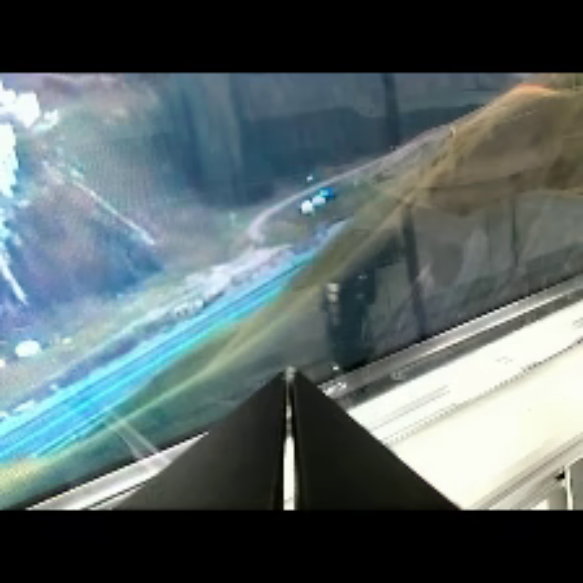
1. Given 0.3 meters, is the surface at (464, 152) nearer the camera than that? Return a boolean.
false
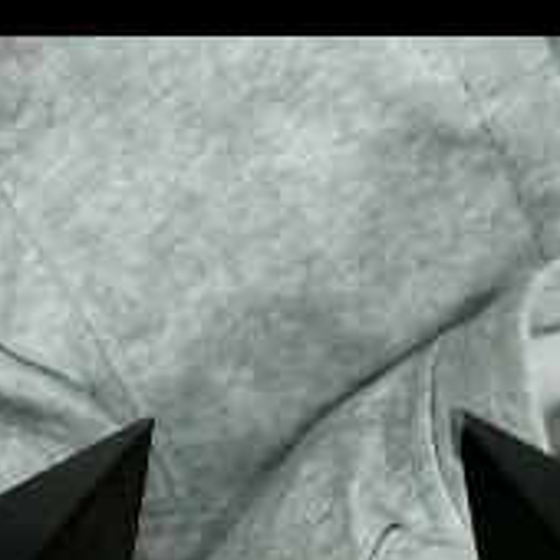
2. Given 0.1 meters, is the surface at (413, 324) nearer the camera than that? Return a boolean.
false
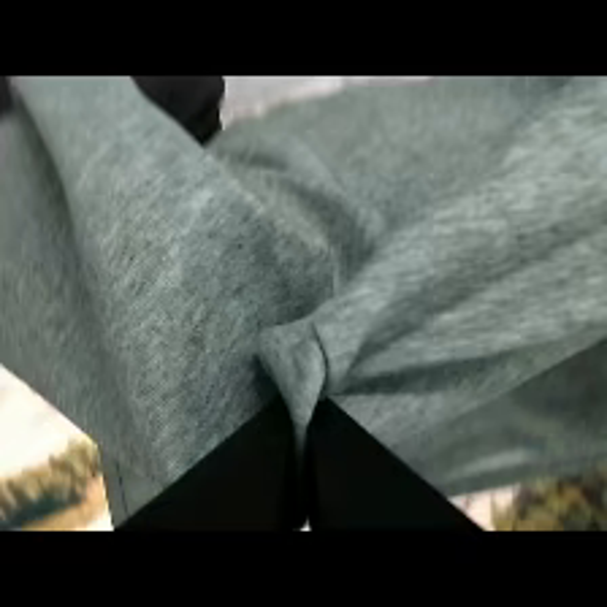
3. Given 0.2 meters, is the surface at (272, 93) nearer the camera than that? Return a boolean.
false
